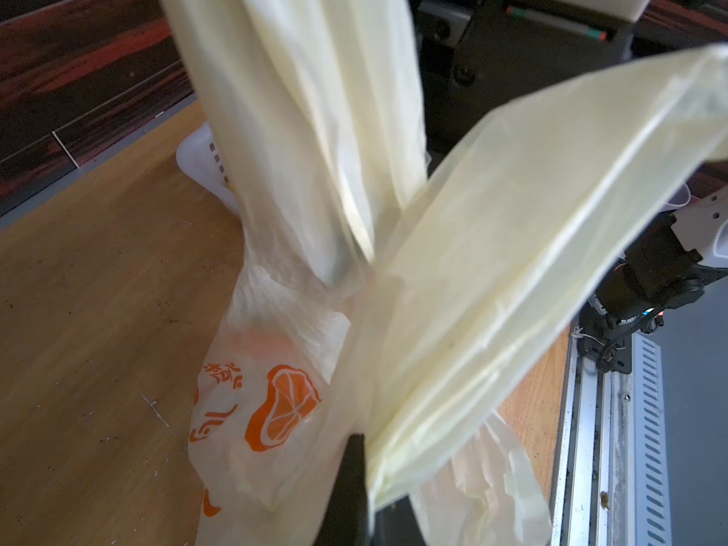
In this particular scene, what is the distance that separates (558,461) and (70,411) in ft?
1.696

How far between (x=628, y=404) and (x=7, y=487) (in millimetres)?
663

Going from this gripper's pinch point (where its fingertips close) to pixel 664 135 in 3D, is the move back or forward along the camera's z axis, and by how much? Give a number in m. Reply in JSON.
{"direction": "back", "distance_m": 0.041}

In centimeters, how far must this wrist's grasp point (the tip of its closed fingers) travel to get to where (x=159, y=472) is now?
30.0

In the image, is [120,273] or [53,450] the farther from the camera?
[120,273]

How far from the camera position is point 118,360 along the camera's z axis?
0.328 meters

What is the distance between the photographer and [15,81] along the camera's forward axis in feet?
1.165

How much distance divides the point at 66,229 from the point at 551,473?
64.4cm

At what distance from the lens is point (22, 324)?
1.083 ft

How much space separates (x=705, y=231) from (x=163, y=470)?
587mm

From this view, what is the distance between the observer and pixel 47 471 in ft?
0.905

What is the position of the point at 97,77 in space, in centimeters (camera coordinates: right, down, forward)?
(-36.1, -24.8, 42.5)

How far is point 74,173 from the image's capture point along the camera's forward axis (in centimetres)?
44.9

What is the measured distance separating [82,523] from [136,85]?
524 millimetres

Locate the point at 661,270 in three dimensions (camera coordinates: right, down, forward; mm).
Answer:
(346, -3, 352)

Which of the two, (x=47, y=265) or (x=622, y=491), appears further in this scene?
(x=47, y=265)

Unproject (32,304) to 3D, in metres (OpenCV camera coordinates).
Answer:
(-0.365, 0.033, 0.342)

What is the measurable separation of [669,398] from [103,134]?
87.3 centimetres

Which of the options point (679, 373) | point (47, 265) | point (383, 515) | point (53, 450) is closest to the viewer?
point (383, 515)

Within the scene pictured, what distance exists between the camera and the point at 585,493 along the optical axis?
33.3 centimetres

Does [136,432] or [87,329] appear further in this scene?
[87,329]

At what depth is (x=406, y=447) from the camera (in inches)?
3.05

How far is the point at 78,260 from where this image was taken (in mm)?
374

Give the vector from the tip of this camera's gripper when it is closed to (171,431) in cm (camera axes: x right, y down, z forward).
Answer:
(-19.2, 9.5, 21.2)

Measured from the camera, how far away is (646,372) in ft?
1.364

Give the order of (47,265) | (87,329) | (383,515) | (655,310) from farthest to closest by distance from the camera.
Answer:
(655,310) → (47,265) → (87,329) → (383,515)

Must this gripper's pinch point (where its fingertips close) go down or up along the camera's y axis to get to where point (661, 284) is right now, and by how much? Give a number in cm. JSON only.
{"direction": "up", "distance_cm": 4.0}
